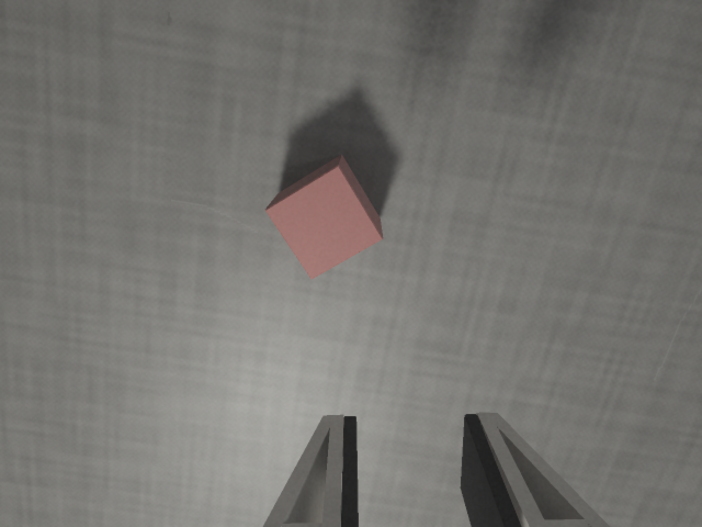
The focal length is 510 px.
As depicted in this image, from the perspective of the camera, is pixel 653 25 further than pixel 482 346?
No

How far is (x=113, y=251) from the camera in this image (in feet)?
0.588

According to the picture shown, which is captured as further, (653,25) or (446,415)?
(446,415)

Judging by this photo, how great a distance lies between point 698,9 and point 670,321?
0.103 m

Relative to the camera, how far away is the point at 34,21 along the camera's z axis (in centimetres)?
15.5

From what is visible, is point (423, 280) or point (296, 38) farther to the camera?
point (423, 280)

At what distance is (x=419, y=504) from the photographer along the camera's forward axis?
213mm

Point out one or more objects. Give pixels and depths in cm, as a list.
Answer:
- block [326, 217]: 14.8 cm

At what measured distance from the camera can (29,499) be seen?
0.216 metres

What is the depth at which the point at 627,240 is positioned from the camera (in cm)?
17.4

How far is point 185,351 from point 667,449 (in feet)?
0.633

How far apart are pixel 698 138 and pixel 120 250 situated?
7.76 inches

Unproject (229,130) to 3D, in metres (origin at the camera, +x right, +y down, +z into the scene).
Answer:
(-0.039, -0.043, 0.165)

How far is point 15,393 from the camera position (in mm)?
199

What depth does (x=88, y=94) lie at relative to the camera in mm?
162

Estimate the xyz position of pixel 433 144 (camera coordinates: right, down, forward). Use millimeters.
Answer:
(27, -39, 165)

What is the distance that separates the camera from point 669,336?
18.5cm

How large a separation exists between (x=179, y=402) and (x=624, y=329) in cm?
17.1
